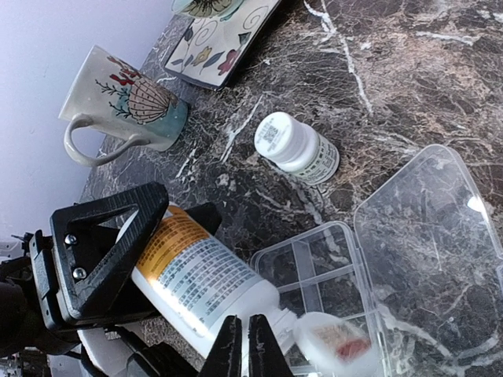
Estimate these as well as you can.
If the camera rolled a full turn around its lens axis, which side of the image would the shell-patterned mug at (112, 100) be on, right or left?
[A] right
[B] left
[B] left

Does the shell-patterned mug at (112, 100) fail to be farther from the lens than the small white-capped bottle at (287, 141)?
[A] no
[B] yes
[A] no

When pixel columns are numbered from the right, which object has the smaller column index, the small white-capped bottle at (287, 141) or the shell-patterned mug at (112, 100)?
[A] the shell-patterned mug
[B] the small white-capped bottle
[B] the small white-capped bottle

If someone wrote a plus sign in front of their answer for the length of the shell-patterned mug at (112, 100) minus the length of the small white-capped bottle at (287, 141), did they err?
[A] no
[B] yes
[A] no

